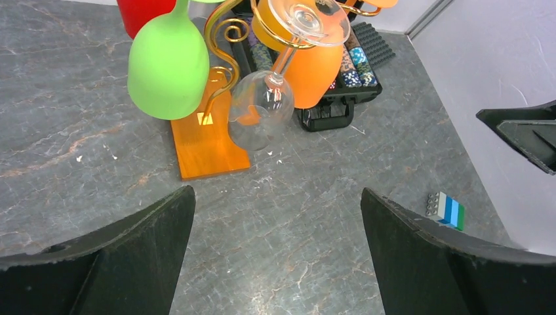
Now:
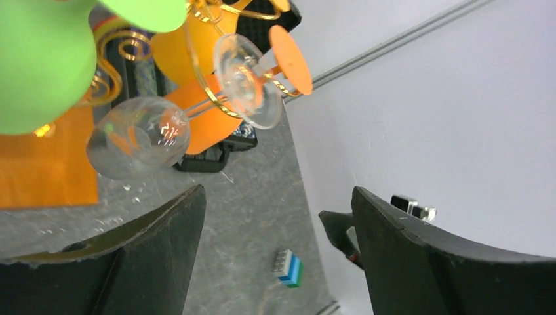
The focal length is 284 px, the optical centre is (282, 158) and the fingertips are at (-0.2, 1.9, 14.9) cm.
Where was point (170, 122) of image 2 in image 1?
[271, 85]
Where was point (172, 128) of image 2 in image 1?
[275, 90]
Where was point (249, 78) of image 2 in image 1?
[309, 11]
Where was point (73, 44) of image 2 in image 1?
[185, 40]
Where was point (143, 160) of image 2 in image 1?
[267, 124]
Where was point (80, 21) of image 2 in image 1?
[184, 21]
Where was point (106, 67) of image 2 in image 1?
[222, 55]
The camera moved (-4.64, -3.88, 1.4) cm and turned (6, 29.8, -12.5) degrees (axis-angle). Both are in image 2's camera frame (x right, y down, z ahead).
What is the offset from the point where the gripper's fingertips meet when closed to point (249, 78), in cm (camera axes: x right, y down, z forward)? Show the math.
In image 1: (309, 11)
Lens distortion: small
Without the rotation = (309, 11) rotated by (-6, -29.8, 12.5) degrees = (187, 33)
Parallax in x = 187 - 249 = -62 px
Pixels from centre = 187 - 282 = -95 px
Depth = (focal length × move right - pixels from centre × move ahead) / parallax = (284 × (-4.64) - (-95) × 1.4) / (-62) = (-1317.76 - (-133)) / (-62) = -1184.76 / (-62) = 19.1 cm
Right of the camera = (x - centre x) × depth / focal length = (249 - 282) × 19.1 / 284 = -2.2 cm
Down from the camera = (y - centre y) × depth / focal length = (78 - 158) × 19.1 / 284 = -5.4 cm
From the fingertips = (right, down, depth) - fingertips = (-2.2, -5.4, 19.1) - (-0.2, 1.9, 14.9) = (-2.0, -7.3, 4.2) cm
Is that point where the fingertips would close? no
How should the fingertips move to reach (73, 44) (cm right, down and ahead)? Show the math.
In image 1: (185, 40)
Lens distortion: small
Without the rotation = (185, 40) rotated by (-6, -29.8, 12.5) degrees = (15, -6)
Parallax in x = 15 - 73 = -58 px
Pixels from centre = 15 - 282 = -267 px
Depth = (focal length × move right - pixels from centre × move ahead) / parallax = (284 × (-4.64) - (-267) × 1.4) / (-58) = (-1317.76 - (-373.8)) / (-58) = -943.96 / (-58) = 16.3 cm
Right of the camera ≈ -12.2 cm
Down from the camera ≈ -6.6 cm
From the fingertips = (right, down, depth) - fingertips = (-12.2, -6.6, 16.3) - (-0.2, 1.9, 14.9) = (-12.0, -8.5, 1.4) cm
Is that point where the fingertips would close? no
